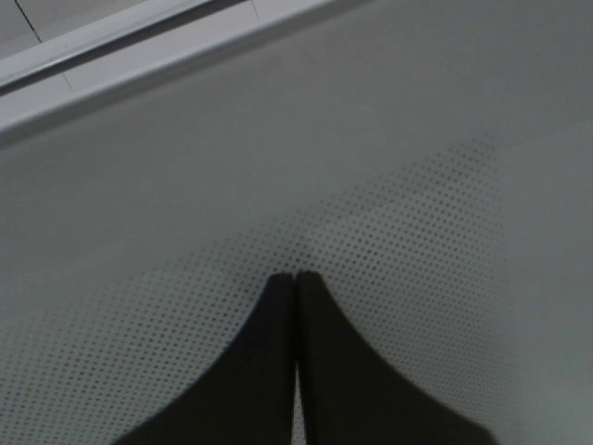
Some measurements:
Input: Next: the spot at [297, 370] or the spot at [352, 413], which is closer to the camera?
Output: spot at [352, 413]
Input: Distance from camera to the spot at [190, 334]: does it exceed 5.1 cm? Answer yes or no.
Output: Yes
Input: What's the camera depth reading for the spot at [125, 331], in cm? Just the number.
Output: 12.3
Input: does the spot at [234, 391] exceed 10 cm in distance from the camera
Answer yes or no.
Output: No
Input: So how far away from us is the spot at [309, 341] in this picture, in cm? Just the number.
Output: 8.6
